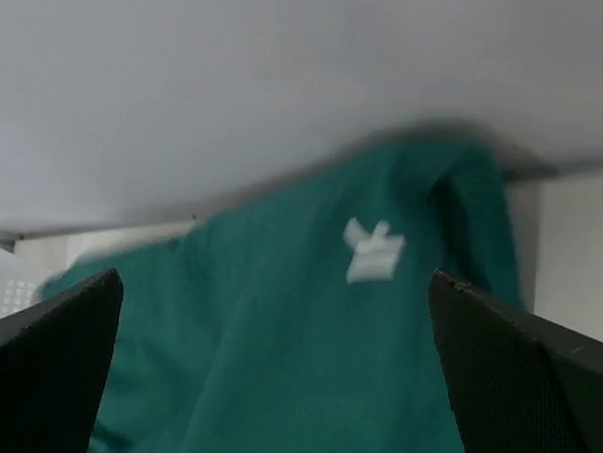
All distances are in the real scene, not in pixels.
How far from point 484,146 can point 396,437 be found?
17.8cm

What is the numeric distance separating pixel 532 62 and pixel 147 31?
157 mm

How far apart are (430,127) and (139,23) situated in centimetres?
15.6

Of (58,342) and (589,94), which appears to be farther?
(589,94)

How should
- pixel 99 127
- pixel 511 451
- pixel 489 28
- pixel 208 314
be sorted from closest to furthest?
pixel 511 451 < pixel 489 28 < pixel 99 127 < pixel 208 314

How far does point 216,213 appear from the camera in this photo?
49.6cm

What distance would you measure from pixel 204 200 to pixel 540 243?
27.6 centimetres

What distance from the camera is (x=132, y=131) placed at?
1.034 feet

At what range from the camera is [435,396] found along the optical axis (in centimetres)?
31.0

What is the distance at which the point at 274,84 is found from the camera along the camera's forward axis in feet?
0.794

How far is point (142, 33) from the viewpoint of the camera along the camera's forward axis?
8.16 inches

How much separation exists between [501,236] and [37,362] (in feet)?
0.875

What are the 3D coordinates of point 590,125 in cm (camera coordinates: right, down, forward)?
(14.1, -5.0, 25.7)

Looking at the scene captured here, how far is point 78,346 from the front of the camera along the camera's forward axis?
0.110m

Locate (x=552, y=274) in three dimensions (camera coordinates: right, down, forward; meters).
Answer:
(0.144, 0.028, 0.305)

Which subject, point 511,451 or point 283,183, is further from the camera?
point 283,183

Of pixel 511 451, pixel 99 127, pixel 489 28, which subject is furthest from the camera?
pixel 99 127

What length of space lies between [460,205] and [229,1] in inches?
7.33

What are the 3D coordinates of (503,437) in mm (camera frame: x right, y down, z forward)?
(38, 40, 101)

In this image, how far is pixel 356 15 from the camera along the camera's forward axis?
0.187m

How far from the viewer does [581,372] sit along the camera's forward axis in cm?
7.4

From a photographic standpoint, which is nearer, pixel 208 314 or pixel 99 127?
pixel 99 127

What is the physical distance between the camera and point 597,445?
7.1cm
